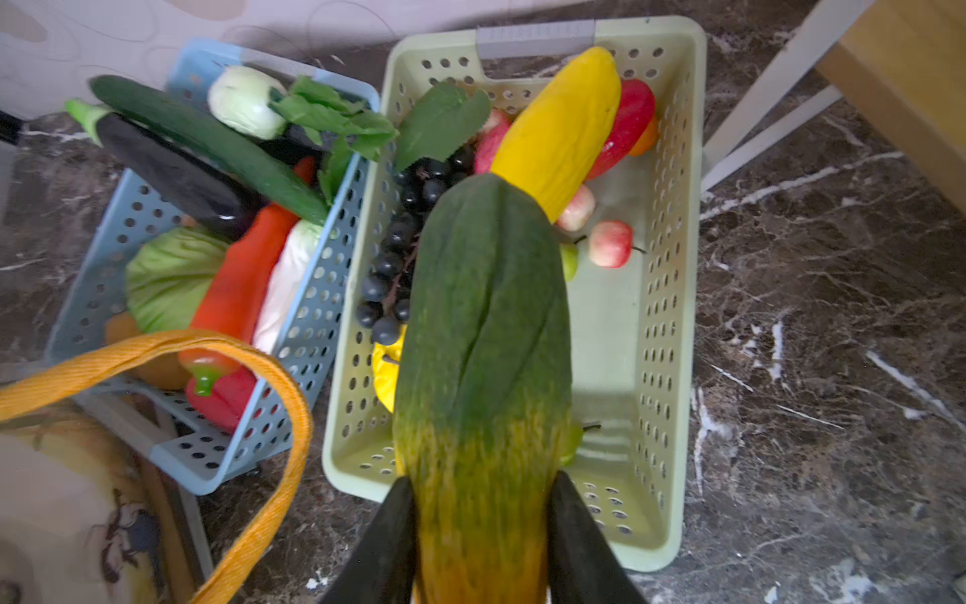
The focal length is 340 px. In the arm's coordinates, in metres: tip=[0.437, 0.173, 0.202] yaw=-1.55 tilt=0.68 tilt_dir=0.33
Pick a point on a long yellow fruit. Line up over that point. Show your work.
Long yellow fruit: pixel (555, 139)
Spot straight below the gripper: (479, 491)
Offset right in the image ≈ 0.026 m
Offset up in the image ≈ 0.143 m
Image right, in the arm's axes = (cos(yaw), sin(yaw)) = (cos(-1.55), sin(-1.55)) = (0.021, -1.000)
Image up, in the arm's axes = (-sin(yaw), cos(yaw)) = (1.000, 0.021)
Move = offset right × image right + offset up × image up = 0.026 × (0.021, -1.000) + 0.143 × (1.000, 0.021) = (0.144, -0.023) m
Target = tip + move = (0.437, 0.173) + (0.144, -0.023) = (0.581, 0.150) m
Distance to move = √(0.144² + (-0.023)²) = 0.146 m
Lined up already (within 0.02 m)? 0.146 ≥ 0.02, so no
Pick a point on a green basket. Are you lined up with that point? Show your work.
Green basket: pixel (632, 305)
Spot straight below the gripper: (479, 491)
Offset right in the image ≈ 0.079 m
Offset up in the image ≈ 0.074 m
Image right, in the arm's axes = (cos(yaw), sin(yaw)) = (cos(-1.55), sin(-1.55)) = (0.021, -1.000)
Image up, in the arm's axes = (-sin(yaw), cos(yaw)) = (1.000, 0.021)
Move = offset right × image right + offset up × image up = 0.079 × (0.021, -1.000) + 0.074 × (1.000, 0.021) = (0.076, -0.077) m
Target = tip + move = (0.437, 0.173) + (0.076, -0.077) = (0.513, 0.096) m
Distance to move = √(0.076² + (-0.077)²) = 0.108 m
Lined up (within 0.02 m)? 0.108 ≥ 0.02, so no
